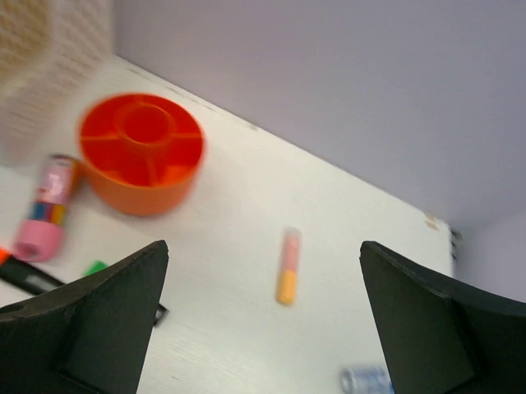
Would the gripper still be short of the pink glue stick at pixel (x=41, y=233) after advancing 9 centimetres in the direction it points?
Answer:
yep
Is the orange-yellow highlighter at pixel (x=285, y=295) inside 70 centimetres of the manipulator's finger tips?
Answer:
yep
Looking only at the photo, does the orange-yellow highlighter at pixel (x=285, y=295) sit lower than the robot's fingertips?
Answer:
yep
